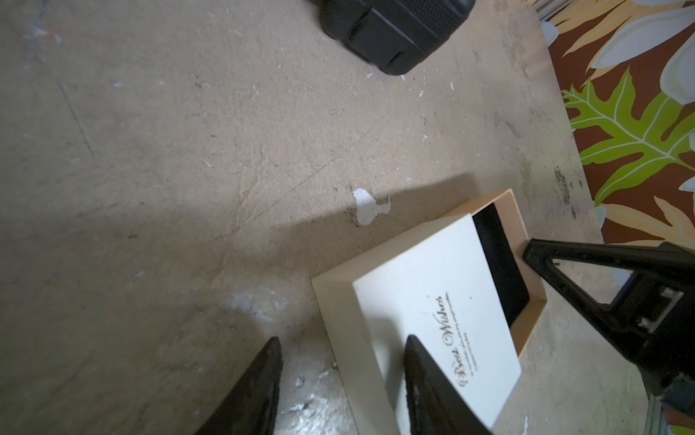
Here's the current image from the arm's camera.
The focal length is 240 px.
### To line the hand up with the white paint fleck at column 370, row 209, how far left or right, and how far up or down? In centimeters, please. Reply in plain English.
The gripper is lined up with the white paint fleck at column 370, row 209 once it moves 1.5 centimeters to the right and 2.4 centimeters up.

### Going 4 centimeters along the direction the fingers point: short of the white paint fleck at column 370, row 209 still? Return a boolean.
True

